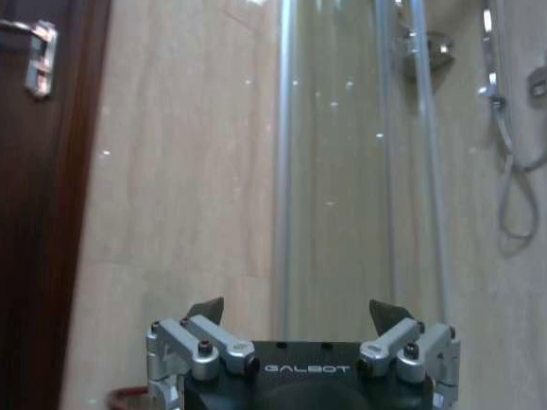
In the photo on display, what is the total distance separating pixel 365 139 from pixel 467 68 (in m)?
1.000

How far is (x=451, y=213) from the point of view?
4.350 feet

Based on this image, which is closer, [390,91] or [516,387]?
[390,91]

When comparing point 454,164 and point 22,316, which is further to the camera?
point 454,164

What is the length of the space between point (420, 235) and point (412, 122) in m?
0.193

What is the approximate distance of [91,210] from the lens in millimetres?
690

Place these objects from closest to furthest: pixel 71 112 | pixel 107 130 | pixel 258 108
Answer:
1. pixel 71 112
2. pixel 107 130
3. pixel 258 108

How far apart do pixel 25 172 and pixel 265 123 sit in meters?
0.634

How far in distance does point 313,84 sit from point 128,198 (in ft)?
1.751

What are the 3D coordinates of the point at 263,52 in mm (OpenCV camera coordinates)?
(-33, -389, 1049)

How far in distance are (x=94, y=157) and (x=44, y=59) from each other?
226mm

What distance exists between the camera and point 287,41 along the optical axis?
1080 mm

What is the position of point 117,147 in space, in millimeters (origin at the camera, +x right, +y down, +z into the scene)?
(-368, -102, 739)

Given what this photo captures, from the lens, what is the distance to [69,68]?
0.690 meters

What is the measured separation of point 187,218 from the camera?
0.813 m

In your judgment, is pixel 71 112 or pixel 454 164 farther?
pixel 454 164

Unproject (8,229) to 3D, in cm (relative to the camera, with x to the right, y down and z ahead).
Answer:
(-57.5, 3.9, 68.3)

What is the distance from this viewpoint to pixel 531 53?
47.14 inches

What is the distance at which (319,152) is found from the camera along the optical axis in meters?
0.848

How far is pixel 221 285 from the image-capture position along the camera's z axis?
839 mm

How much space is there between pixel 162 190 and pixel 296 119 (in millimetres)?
438

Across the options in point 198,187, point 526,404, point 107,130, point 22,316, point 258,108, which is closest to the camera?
point 22,316

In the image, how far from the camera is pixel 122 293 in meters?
0.703
